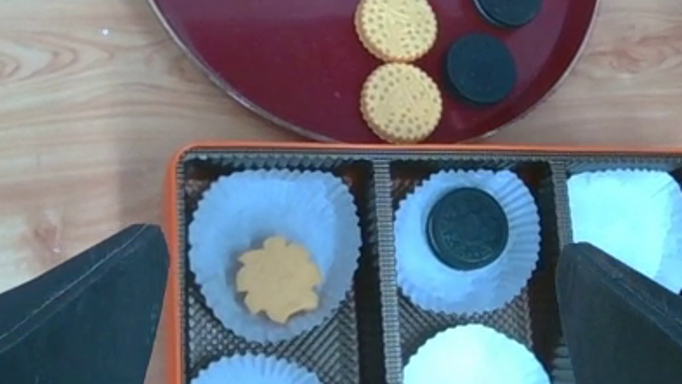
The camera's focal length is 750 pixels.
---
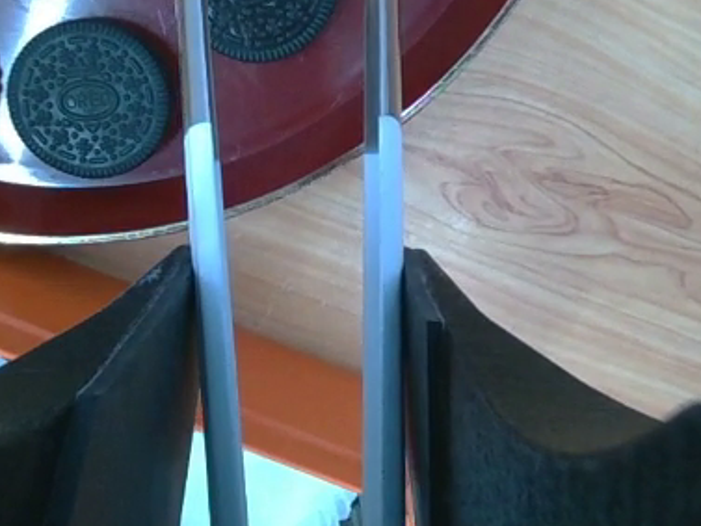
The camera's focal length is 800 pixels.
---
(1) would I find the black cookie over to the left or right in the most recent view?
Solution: left
